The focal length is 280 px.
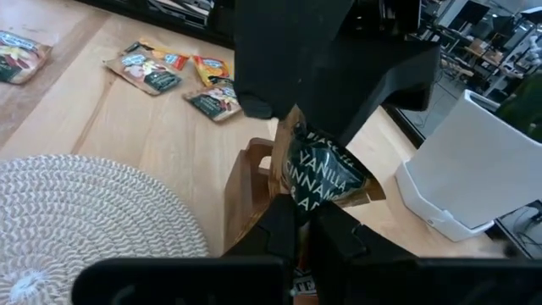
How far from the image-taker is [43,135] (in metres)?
0.221

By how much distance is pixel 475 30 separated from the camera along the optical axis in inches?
163.85

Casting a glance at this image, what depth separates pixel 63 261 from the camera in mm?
159

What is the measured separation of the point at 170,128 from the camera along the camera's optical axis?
0.286m

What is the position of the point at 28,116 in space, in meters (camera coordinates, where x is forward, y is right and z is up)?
(0.229, -0.206, 0.031)

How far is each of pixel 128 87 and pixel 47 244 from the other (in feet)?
0.643

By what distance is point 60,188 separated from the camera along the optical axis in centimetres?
18.9

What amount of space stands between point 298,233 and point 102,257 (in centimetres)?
14.5

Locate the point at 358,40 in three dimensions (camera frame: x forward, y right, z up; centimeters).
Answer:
(12.0, 3.8, 5.0)

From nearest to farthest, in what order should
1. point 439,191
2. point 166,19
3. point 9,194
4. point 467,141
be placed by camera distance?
point 9,194 → point 467,141 → point 439,191 → point 166,19

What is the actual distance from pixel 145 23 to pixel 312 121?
0.452 meters

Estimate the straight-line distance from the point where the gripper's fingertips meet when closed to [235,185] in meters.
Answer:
0.114

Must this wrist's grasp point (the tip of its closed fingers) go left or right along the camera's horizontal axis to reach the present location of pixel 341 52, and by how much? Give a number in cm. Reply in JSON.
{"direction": "right", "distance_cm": 2.0}

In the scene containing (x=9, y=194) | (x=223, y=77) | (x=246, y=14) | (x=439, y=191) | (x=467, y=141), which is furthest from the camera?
(x=223, y=77)

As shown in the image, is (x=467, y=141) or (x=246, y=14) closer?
(x=246, y=14)

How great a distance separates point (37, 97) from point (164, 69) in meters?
0.142

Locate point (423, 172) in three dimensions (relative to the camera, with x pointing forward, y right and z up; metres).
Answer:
(0.341, 0.189, -0.024)

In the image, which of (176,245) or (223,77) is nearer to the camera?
(176,245)

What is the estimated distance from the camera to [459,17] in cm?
395.5

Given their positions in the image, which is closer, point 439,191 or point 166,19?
point 439,191

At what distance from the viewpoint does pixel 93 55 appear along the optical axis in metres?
0.327

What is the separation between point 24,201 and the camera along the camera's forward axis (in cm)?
17.5

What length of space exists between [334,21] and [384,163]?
0.378 meters

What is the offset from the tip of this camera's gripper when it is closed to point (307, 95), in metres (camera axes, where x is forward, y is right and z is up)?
(0.004, 0.004, 0.043)

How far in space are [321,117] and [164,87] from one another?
275 mm

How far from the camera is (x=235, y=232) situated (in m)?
0.199

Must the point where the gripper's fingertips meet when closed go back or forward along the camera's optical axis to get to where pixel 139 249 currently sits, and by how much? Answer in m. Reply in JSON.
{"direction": "forward", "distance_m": 0.071}
